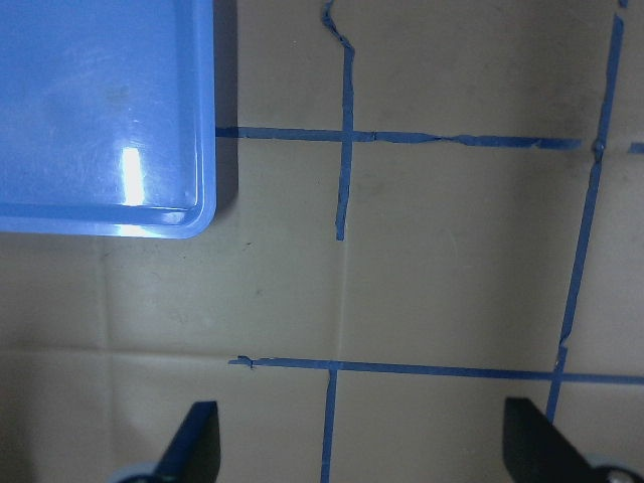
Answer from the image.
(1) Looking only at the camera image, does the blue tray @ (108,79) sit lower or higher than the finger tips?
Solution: Higher
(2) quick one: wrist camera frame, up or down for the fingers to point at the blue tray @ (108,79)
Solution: Up
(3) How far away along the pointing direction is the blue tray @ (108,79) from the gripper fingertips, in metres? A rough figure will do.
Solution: 0.29 meters
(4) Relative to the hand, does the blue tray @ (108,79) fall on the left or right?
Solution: Left
